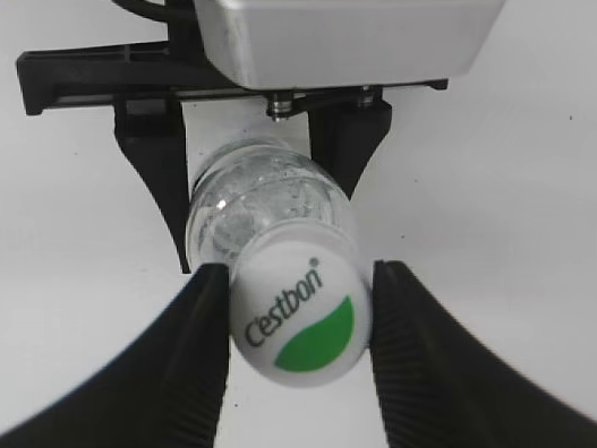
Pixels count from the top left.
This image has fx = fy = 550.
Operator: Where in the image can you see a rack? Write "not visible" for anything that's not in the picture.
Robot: not visible
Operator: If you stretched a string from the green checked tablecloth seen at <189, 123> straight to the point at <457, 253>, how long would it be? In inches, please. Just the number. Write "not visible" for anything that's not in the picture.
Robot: not visible
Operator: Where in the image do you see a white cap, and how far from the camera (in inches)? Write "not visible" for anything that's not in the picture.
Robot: <303, 327>, 4.6 inches
